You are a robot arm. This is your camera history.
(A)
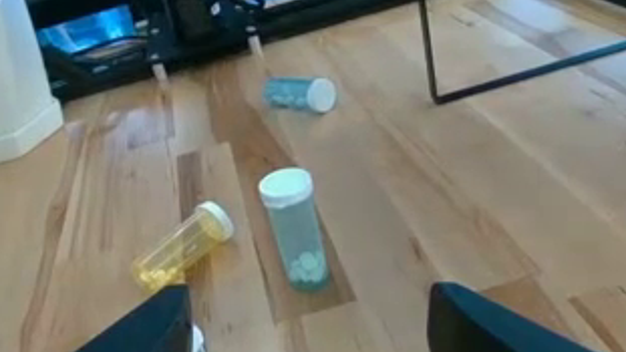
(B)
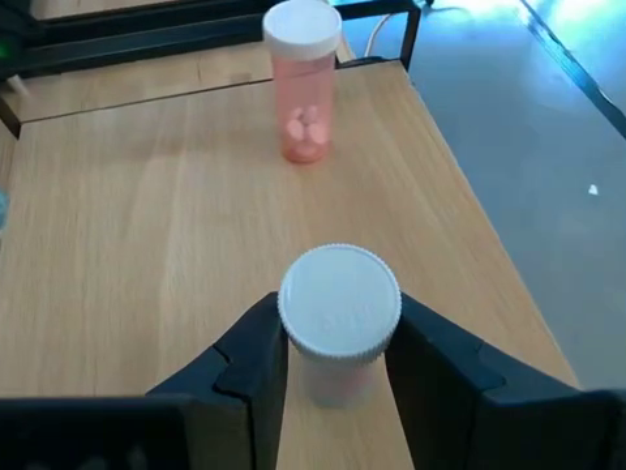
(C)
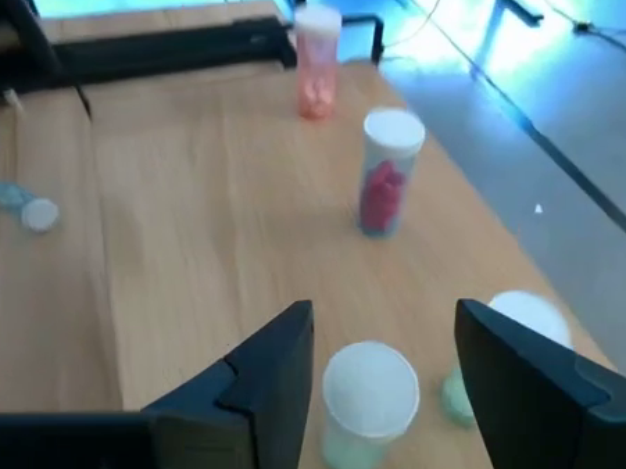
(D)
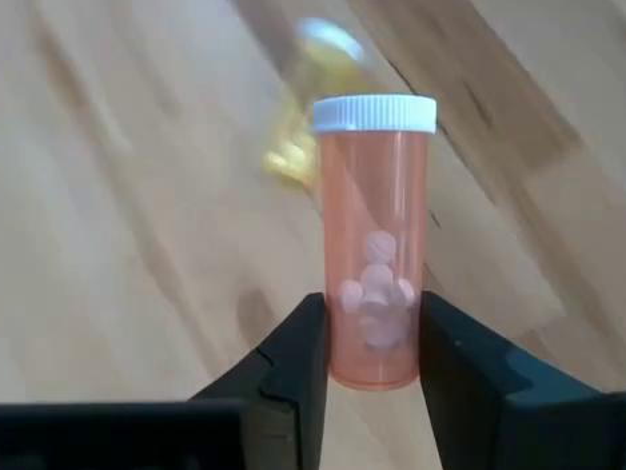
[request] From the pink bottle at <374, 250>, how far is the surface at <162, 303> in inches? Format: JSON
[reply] {"estimate_in": 5.4}
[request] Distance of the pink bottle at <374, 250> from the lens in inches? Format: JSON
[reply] {"estimate_in": 3.6}
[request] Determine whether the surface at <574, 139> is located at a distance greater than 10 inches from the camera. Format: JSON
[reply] {"estimate": false}
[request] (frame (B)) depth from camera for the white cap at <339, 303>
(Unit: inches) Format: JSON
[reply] {"estimate_in": 3.5}
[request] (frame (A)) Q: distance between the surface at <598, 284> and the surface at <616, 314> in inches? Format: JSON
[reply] {"estimate_in": 0.8}
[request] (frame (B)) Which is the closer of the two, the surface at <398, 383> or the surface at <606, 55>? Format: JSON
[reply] {"estimate": "surface at <398, 383>"}
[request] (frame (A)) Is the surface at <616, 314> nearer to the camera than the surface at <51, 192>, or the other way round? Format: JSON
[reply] {"estimate": "surface at <616, 314>"}
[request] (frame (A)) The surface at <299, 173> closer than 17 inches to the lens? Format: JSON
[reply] {"estimate": true}
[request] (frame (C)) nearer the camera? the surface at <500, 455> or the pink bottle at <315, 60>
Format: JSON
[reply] {"estimate": "surface at <500, 455>"}
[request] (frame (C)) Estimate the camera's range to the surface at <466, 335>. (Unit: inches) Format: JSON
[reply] {"estimate_in": 3.7}
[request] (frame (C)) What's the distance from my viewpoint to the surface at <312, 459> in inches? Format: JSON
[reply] {"estimate_in": 6.4}
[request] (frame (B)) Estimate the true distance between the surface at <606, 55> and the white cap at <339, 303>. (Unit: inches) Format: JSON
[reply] {"estimate_in": 87.8}
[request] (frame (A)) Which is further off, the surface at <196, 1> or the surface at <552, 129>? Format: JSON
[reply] {"estimate": "surface at <196, 1>"}
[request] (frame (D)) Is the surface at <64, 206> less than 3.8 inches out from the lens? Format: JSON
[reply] {"estimate": false}
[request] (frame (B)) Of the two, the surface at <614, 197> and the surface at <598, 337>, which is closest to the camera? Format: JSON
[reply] {"estimate": "surface at <598, 337>"}
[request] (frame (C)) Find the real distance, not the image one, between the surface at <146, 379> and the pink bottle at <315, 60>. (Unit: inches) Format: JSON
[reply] {"estimate_in": 7.6}
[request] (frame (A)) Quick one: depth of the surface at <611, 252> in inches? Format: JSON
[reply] {"estimate_in": 12.7}
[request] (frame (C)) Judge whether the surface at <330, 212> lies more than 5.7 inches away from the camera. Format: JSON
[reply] {"estimate": true}
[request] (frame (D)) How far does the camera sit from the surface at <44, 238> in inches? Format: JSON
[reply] {"estimate_in": 8.6}
